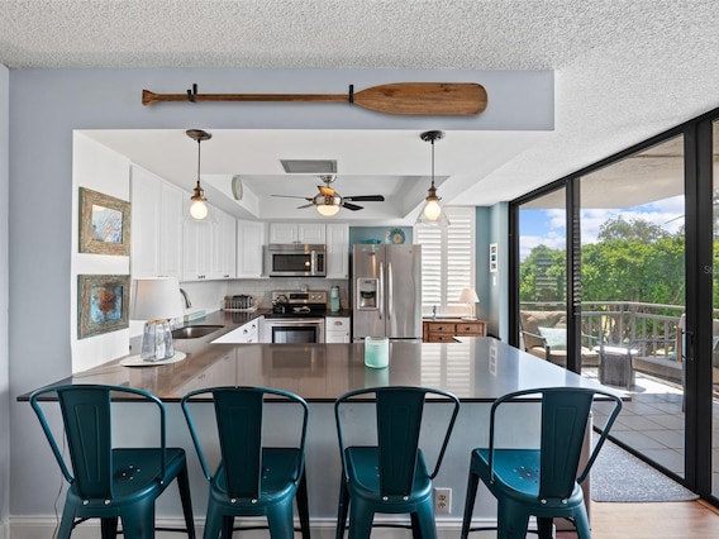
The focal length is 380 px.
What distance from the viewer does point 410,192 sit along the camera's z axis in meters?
4.06

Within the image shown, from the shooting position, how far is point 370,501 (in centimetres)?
133

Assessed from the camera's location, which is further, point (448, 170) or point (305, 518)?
point (448, 170)

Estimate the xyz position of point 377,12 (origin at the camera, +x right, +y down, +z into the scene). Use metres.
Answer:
(0.07, -1.01, 1.48)

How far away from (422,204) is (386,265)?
39.0 inches

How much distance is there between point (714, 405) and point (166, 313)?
10.6 ft

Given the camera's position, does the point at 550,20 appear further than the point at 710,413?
No

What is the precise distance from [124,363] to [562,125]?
9.82 ft

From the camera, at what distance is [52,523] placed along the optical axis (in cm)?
181

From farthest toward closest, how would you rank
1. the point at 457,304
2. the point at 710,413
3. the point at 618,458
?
1. the point at 457,304
2. the point at 618,458
3. the point at 710,413

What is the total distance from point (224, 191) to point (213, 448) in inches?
85.3

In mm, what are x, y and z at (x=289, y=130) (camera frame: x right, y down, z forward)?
(-353, -692, 1872)

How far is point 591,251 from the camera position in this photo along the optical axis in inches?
139

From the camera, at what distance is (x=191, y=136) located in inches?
74.9

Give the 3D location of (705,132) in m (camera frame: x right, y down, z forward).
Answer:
(2.12, -0.84, 2.40)

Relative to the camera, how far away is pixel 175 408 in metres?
1.80

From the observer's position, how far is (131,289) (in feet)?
6.91

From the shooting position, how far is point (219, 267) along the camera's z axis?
4065 mm

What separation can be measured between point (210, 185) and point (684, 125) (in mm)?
3297

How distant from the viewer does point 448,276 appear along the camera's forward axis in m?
5.27

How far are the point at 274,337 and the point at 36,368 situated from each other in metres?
2.77

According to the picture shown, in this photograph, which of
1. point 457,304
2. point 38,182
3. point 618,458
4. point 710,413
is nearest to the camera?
point 38,182

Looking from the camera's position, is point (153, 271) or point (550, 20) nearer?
point (550, 20)
